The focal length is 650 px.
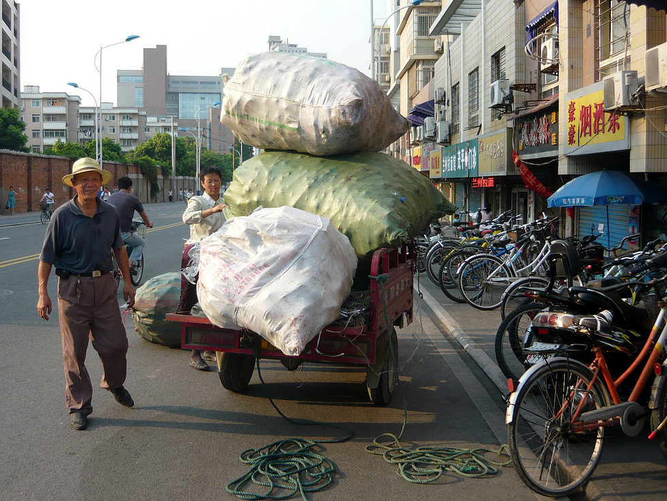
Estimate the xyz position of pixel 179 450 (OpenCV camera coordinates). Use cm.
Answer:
(-98, 128, 413)

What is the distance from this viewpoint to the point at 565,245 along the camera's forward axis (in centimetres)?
508

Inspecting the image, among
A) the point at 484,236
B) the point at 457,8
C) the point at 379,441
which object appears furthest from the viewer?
the point at 457,8

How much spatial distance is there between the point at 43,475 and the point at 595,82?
10813 millimetres

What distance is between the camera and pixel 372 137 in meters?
5.70

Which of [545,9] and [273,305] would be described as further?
[545,9]

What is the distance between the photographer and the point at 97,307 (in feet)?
15.6

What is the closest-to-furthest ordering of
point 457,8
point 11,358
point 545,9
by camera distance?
point 11,358
point 545,9
point 457,8

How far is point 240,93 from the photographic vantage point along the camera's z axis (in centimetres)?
554

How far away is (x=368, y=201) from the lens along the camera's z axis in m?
4.87

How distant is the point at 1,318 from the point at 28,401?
351cm

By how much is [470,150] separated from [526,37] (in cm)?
517

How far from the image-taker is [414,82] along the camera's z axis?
40399 millimetres

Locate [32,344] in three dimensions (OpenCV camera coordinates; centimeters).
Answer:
(-320, 100, 686)

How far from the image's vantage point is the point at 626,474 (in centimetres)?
375

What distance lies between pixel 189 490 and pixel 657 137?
8.30 meters

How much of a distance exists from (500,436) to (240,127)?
10.9 ft

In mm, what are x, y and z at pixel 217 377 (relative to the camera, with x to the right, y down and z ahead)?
(-1049, 1147, 5861)

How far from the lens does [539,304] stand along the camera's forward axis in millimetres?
5657

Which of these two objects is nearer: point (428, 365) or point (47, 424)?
point (47, 424)

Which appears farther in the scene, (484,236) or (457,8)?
(457,8)

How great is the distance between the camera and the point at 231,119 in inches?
225

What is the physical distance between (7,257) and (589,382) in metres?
13.9
